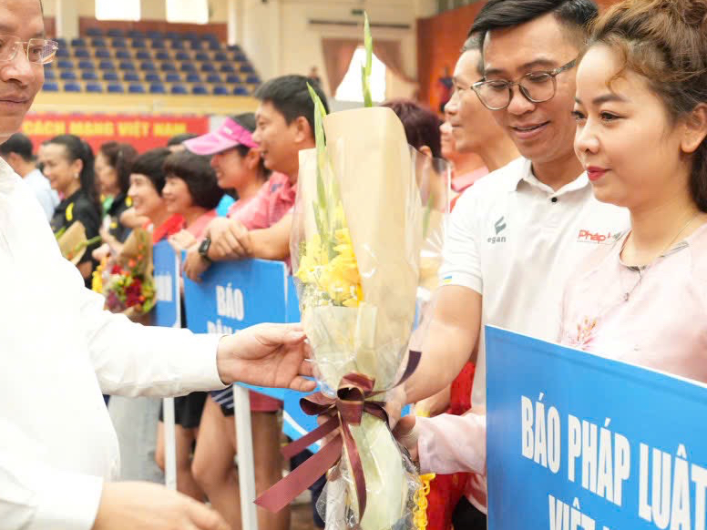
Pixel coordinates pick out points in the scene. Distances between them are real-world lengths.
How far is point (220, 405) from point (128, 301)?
2.56 feet

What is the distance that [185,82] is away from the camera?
53.8 feet

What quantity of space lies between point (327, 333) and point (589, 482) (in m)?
0.38

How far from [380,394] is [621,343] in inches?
13.2

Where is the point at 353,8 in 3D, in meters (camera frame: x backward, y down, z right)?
(-16.14, -4.45, 0.01)

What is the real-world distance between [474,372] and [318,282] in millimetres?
648

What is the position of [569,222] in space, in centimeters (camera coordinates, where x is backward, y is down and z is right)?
(-163, -7, 38)

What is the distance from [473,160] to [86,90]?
42.6ft

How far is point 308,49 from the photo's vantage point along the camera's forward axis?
643 inches

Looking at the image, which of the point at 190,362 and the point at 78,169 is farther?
the point at 78,169

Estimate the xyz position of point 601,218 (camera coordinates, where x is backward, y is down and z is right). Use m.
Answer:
(-1.55, -0.08, 0.42)

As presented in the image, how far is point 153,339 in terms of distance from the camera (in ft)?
5.62

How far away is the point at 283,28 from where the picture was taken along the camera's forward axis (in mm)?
16129

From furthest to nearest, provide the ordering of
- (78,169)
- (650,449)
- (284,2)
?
(284,2)
(78,169)
(650,449)

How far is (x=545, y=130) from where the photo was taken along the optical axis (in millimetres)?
1640

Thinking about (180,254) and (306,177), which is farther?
(180,254)

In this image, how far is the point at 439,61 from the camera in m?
15.8

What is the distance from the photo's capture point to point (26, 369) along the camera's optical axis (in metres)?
1.32

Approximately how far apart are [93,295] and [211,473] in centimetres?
149

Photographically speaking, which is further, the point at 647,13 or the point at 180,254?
the point at 180,254

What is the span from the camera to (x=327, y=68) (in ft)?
54.7

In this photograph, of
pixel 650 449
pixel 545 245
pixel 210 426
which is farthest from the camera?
pixel 210 426

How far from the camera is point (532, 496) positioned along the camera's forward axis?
49.9 inches
